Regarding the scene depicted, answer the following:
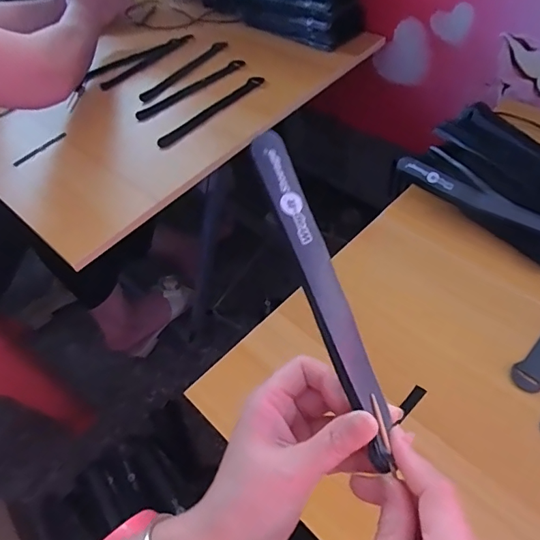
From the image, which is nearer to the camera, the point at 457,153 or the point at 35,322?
the point at 457,153

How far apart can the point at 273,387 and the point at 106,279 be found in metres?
0.83

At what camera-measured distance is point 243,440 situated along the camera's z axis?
25.9 cm

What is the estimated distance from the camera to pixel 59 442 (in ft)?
3.17

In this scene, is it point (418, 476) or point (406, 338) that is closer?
point (418, 476)

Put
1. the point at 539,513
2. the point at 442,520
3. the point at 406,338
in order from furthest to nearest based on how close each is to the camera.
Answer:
the point at 406,338 → the point at 539,513 → the point at 442,520

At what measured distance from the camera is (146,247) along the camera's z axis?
1.03m

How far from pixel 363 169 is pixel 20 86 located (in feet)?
2.48

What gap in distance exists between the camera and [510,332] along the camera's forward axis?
0.42m

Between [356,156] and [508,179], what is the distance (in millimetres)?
617

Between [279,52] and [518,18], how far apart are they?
372mm

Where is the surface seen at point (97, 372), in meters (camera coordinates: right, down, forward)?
(-0.411, 0.245, 1.063)

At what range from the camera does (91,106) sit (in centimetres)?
74.2

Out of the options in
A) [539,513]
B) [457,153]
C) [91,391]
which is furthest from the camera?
[91,391]

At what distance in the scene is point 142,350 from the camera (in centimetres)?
97.0

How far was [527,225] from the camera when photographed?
46.2cm

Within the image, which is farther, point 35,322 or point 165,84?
point 35,322

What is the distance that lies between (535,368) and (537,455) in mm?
79

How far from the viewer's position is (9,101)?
756mm

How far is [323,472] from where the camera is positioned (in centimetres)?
23.9

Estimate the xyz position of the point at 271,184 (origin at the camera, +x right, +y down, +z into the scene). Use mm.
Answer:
(1, -49, 256)

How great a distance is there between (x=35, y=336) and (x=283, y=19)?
0.94m

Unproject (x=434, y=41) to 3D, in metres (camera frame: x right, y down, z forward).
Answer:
(0.278, -0.386, 0.752)
